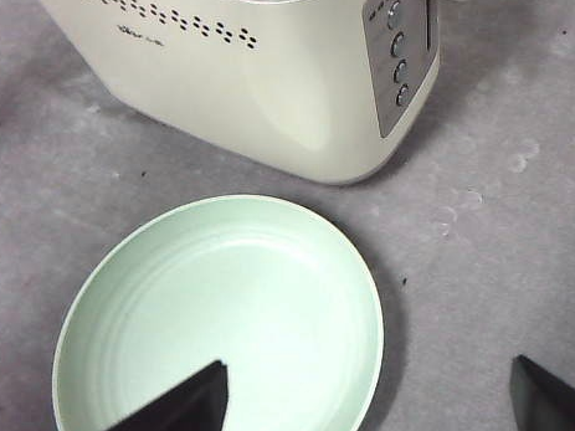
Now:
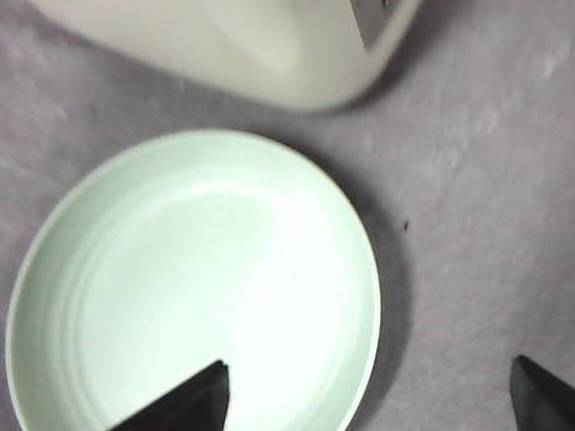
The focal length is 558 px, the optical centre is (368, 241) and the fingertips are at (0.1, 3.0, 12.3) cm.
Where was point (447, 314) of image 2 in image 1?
[437, 355]
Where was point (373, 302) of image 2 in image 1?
[377, 337]
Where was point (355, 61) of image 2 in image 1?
[373, 145]
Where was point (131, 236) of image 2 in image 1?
[170, 278]
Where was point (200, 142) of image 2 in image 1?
[237, 203]
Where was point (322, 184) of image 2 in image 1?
[339, 240]
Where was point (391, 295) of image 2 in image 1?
[390, 338]
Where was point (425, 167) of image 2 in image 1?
[422, 234]
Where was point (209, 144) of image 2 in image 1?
[245, 205]
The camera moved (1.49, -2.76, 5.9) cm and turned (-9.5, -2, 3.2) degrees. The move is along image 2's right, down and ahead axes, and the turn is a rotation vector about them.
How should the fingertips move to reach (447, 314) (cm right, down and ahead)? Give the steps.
In image 1: (437, 355)
Lens distortion: small
Without the rotation = (437, 355) rotated by (9.5, 2, -3.2) degrees = (459, 257)
Parallax in y = 257 - 314 = -57 px
Pixels from centre = 257 - 241 = 16 px
Depth = (focal length · move down - pixels from centre · move ahead) / parallax = (558 · (-2.76) - 16 · 5.9) / (-57) = (-1540.08 - 94.4) / (-57) = -1634.48 / (-57) = 28.7 cm
Right of the camera = (x - centre x) · depth / focal length = (447 - 368) · 28.7 / 558 = 4.1 cm
Down from the camera = (y - centre y) · depth / focal length = (314 - 241) · 28.7 / 558 = 3.8 cm
Offset = (right, down, depth) - fingertips = (4.1, 3.8, 28.7) - (0.1, 3.0, 12.3) = (4.0, 0.8, 16.4) cm
Between the fingers? no
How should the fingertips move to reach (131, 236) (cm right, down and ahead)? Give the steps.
In image 1: (170, 278)
Lens distortion: small
Without the rotation = (170, 278) rotated by (9.5, 2, -3.2) degrees = (191, 196)
Parallax in x = 191 - 131 = 60 px
Pixels from centre = 191 - 368 = -177 px
Depth = (focal length · move right - pixels from centre · move ahead) / parallax = (558 · 1.49 - (-177) · 5.9) / 60 = (831.42 - (-1044.3)) / 60 = 1875.72 / 60 = 31.3 cm
Right of the camera = (x - centre x) · depth / focal length = (131 - 368) · 31.3 / 558 = -13.3 cm
Down from the camera = (y - centre y) · depth / focal length = (236 - 241) · 31.3 / 558 = -0.3 cm
Offset = (right, down, depth) - fingertips = (-13.3, -0.3, 31.3) - (0.1, 3.0, 12.3) = (-13.4, -3.3, 19.0) cm
Between the fingers? no
